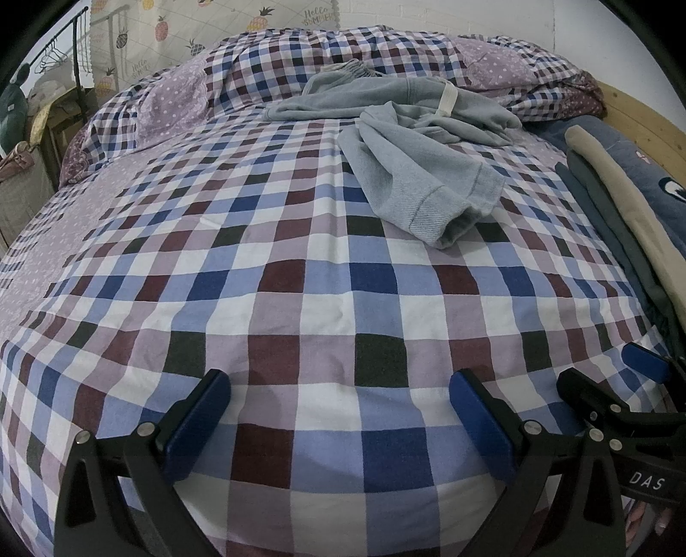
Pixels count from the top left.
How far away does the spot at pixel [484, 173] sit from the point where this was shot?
about 15.9cm
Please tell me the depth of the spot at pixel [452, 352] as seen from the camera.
about 11.6cm
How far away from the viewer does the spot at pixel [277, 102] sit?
about 48.9cm
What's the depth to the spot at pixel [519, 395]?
about 9.8cm
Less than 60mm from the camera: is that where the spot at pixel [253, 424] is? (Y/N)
N
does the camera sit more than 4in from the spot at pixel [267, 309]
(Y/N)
Y
